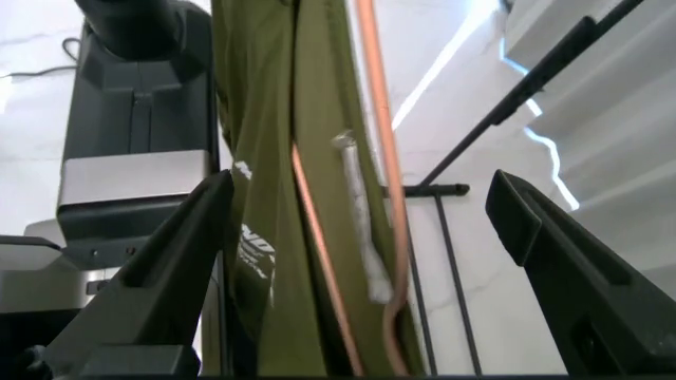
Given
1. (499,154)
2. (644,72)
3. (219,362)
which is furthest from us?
(499,154)

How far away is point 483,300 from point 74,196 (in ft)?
3.746

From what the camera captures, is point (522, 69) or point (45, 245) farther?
point (522, 69)

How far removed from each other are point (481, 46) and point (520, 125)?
424 millimetres

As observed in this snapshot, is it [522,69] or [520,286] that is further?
[522,69]

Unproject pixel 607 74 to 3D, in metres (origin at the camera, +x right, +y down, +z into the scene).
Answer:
(0.927, -0.391, 1.148)

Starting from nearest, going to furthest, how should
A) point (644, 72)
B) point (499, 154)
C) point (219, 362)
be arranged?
point (219, 362), point (644, 72), point (499, 154)

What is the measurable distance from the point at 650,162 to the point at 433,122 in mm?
698

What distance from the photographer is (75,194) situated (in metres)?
0.327

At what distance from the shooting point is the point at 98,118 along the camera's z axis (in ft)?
1.193

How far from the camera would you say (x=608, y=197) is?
117.0cm

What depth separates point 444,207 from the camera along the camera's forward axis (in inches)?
48.19

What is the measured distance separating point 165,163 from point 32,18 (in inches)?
54.45

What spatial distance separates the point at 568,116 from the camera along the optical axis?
51.48 inches

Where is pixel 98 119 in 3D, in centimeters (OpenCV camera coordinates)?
(-25.5, -7.5, 36.3)

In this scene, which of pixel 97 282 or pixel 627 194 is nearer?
pixel 97 282

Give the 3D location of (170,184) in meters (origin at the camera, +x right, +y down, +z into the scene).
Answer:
(-0.165, -0.005, 0.339)

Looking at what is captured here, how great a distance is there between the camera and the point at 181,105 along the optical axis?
38.0 cm

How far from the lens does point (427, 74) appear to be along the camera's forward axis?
1.449 meters

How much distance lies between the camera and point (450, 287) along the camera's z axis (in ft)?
3.648

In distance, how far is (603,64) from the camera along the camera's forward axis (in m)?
1.168

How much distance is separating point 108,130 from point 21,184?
943 mm

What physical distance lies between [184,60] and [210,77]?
0.123ft
